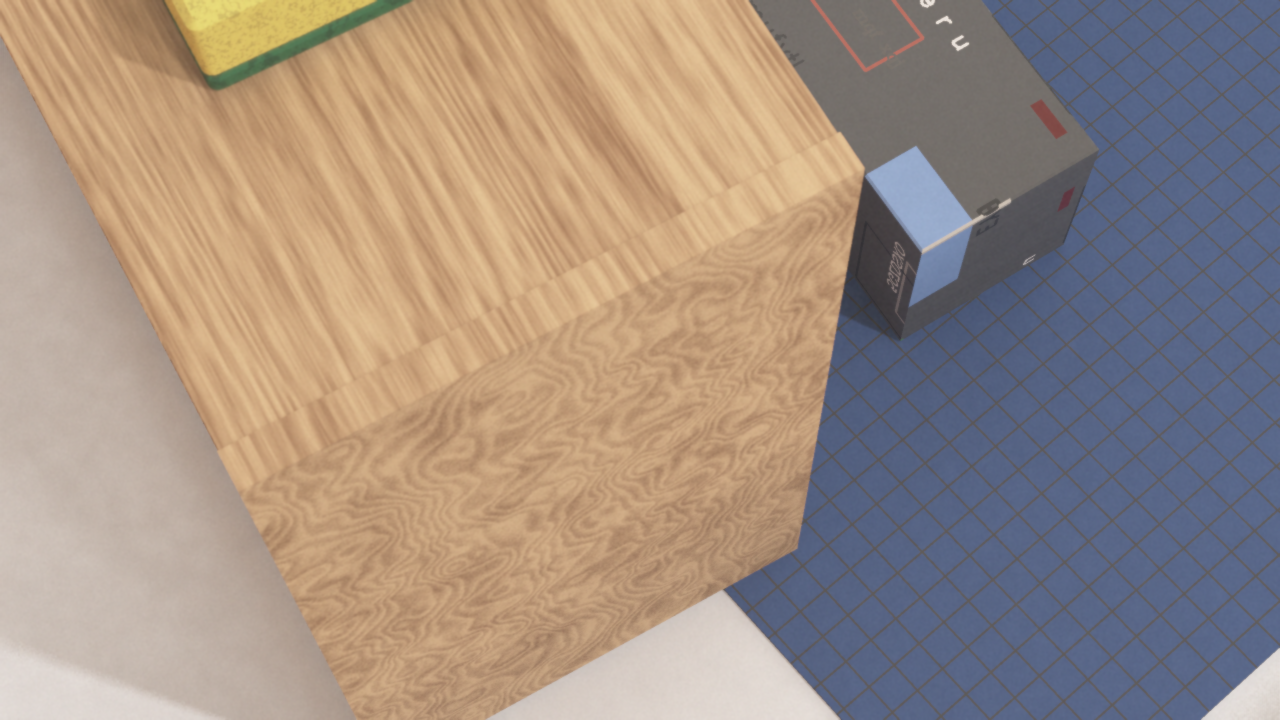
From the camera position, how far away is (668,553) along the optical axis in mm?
696

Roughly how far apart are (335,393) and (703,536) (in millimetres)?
228

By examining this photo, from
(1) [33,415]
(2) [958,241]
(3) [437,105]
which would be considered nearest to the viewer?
(3) [437,105]

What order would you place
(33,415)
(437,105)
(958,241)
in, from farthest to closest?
1. (33,415)
2. (958,241)
3. (437,105)

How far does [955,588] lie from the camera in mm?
766

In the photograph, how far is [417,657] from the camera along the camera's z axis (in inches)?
25.71

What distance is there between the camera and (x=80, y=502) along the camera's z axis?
78.2 centimetres

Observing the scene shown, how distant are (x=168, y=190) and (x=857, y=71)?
307mm

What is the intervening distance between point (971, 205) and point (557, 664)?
20.0cm

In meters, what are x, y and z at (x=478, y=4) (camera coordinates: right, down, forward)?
(-0.038, -0.083, 0.532)

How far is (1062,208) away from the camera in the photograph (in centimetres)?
77.7

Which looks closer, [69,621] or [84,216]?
[69,621]

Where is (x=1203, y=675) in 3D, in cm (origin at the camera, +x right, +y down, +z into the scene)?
(18.6, 10.4, 75.4)

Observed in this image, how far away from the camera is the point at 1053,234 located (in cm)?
79.6

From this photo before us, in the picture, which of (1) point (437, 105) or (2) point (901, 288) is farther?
(2) point (901, 288)

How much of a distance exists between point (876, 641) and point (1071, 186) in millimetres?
165

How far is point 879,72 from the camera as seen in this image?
757mm

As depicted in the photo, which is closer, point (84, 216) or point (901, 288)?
point (901, 288)

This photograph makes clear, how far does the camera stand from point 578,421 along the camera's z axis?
557 mm

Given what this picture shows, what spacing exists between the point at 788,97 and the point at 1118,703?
0.31 m

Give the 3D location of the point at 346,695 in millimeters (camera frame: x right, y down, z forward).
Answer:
(-83, 95, 649)

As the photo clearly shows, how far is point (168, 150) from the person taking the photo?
518mm

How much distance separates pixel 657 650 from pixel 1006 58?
0.23m
